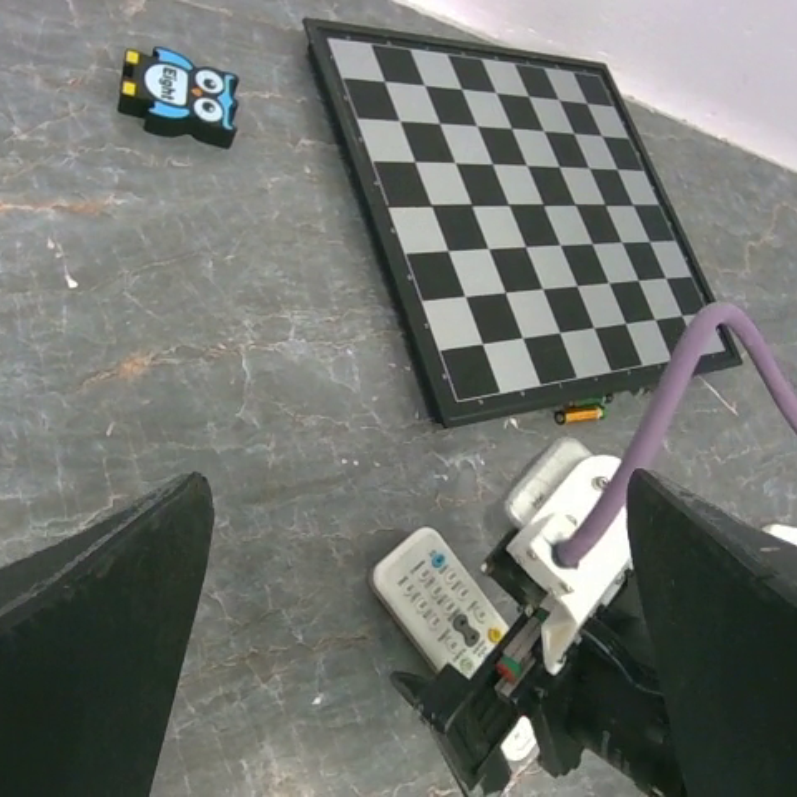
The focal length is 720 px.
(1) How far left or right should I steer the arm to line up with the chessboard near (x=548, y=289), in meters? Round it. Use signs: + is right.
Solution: +0.09
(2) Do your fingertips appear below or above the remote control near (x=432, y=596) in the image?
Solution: Above
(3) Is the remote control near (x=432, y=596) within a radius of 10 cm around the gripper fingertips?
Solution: Nope
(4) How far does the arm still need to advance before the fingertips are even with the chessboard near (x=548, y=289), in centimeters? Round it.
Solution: 32
